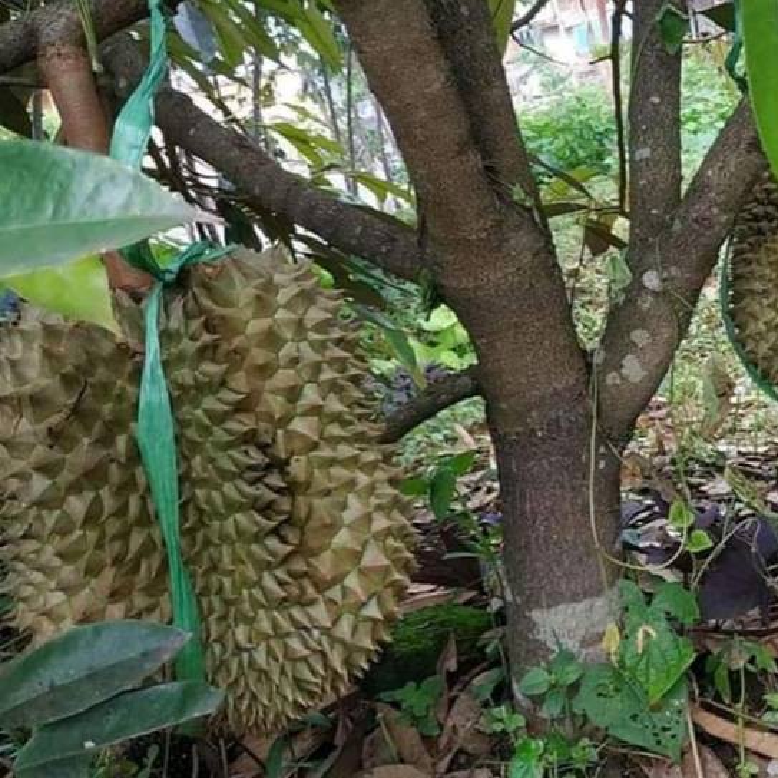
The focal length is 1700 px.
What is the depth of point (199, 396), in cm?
98.8
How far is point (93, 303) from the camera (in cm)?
79.7
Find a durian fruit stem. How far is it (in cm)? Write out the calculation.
Position in the image: (85, 132)
Opposite edges: (59, 43), (133, 293)
Apparent span = sqrt((133 - 59)^2 + (293 - 43)^2) = 261 px
Physical span: about 14.8 cm
Distance = focal length * physical span / apparent span = 1700 * 14.8 / 261 = 96.4 cm
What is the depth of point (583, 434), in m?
1.144
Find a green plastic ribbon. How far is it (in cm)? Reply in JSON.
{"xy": [145, 260], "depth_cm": 97.0}
